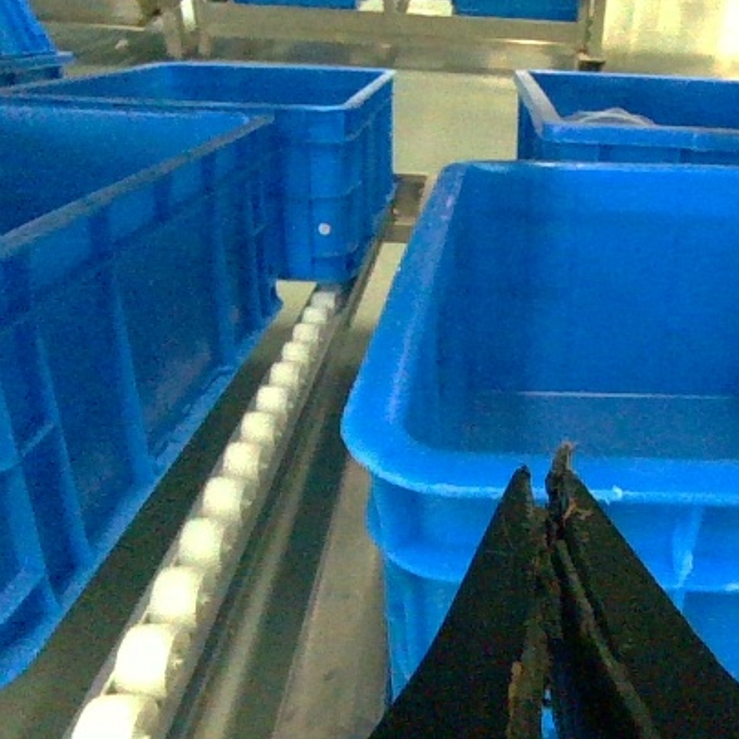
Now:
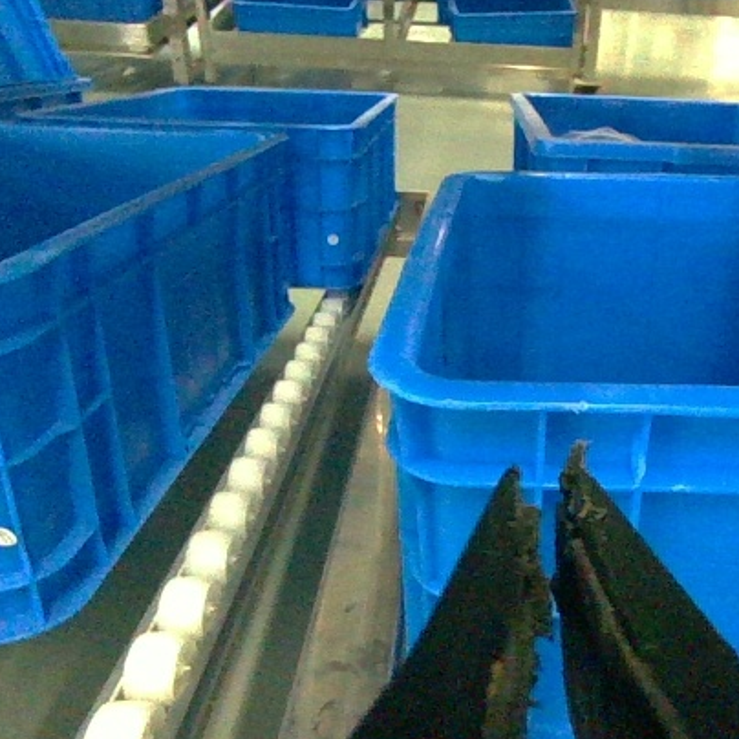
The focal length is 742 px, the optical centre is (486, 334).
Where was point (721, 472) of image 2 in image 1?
out of view
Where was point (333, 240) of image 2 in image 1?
[325, 229]
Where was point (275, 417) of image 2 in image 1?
[257, 430]
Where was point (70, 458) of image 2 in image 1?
[6, 500]
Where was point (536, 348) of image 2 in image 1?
[543, 354]
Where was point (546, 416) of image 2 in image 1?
hidden
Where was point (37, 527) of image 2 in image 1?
out of view
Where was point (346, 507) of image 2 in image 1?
[330, 547]
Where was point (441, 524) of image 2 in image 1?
[433, 619]
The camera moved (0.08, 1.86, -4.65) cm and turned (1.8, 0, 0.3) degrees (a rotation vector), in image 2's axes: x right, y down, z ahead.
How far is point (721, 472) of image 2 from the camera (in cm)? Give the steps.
Match in image 1: out of view, so can't triangulate
Depth by eye ≈ 21.3 cm
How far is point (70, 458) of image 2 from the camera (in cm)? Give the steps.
Match in image 1: (6, 500)
Lens distortion: small
Without the rotation = (6, 500) rotated by (-1.8, 0, -0.3) degrees = (3, 527)
Parallax in y = 527 − 458 = 69 px
Pixels from centre = 527 − 334 = 193 px
Depth = (focal length × move down − pixels from centre × move ahead) / parallax = (742 × 1.86 − 193 × (-4.65)) / 69 = (1380.12 − (-897.45)) / 69 = 2277.57 / 69 = 33.0 cm
